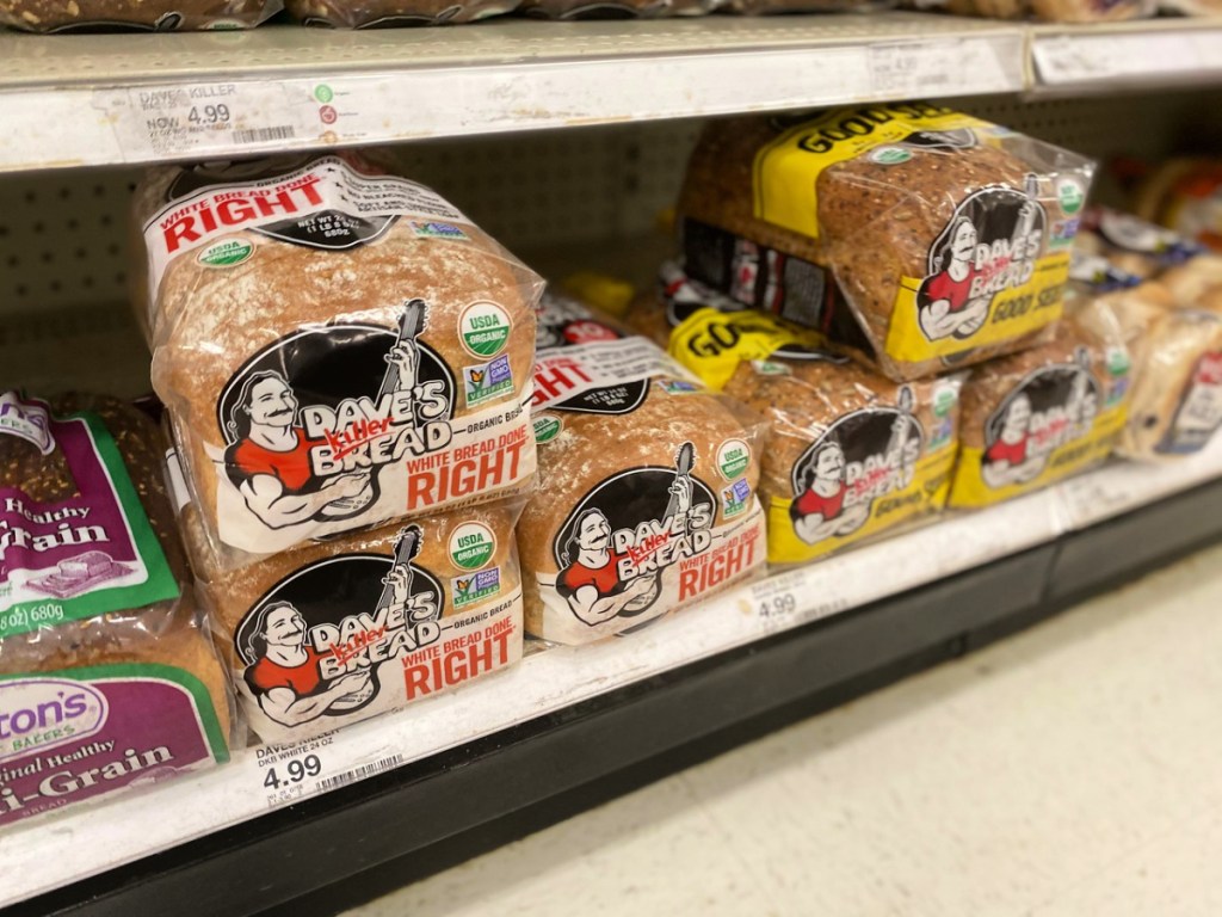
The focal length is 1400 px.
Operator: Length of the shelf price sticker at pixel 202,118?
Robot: My estimate is 7.2 cm.
